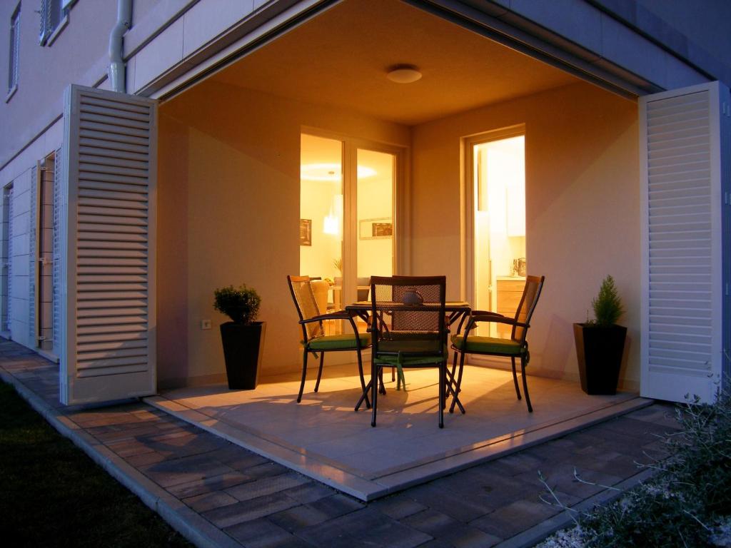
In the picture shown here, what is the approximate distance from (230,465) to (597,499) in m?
1.79

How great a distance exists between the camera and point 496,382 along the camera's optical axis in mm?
5137

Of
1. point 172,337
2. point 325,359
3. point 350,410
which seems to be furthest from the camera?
point 325,359

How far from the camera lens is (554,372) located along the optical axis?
5.36 meters

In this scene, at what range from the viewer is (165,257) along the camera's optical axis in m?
4.84

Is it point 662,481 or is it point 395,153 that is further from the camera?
point 395,153

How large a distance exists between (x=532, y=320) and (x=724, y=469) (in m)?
3.52

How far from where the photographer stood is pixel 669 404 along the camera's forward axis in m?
4.36

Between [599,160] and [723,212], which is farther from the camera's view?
[599,160]

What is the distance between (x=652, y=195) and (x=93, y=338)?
4.41m

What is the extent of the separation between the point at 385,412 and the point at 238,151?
2.80m

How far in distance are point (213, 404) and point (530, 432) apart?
228 cm

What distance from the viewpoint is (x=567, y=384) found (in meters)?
5.04

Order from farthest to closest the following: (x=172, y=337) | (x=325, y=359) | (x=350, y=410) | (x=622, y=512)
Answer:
1. (x=325, y=359)
2. (x=172, y=337)
3. (x=350, y=410)
4. (x=622, y=512)

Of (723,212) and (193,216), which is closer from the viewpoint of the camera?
(723,212)

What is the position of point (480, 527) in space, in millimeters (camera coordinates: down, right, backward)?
(1013, 460, -2275)

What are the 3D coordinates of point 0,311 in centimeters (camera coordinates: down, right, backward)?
(64, -622, -972)

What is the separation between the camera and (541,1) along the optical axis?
3324mm

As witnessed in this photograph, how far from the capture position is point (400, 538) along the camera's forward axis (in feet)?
7.13

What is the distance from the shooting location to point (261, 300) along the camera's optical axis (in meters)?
5.42

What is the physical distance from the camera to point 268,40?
11.3ft

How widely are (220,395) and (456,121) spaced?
12.6 ft

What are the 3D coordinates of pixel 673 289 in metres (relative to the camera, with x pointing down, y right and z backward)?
(0.12, 2.35, -4.34)
